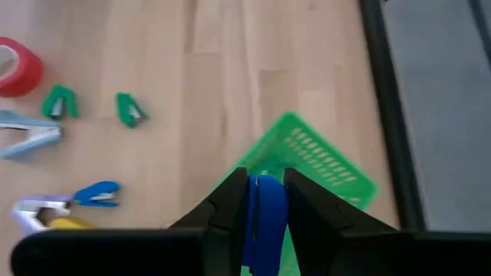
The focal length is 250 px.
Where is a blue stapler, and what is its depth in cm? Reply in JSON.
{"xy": [93, 195], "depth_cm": 25.0}
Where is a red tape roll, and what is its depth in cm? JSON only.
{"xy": [21, 65], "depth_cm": 26.7}
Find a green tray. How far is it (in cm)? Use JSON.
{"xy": [292, 146], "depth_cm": 27.5}
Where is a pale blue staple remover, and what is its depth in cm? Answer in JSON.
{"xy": [43, 129], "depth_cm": 26.3}
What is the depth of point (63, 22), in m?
0.309
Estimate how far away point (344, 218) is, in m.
0.064
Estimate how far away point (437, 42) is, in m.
1.292
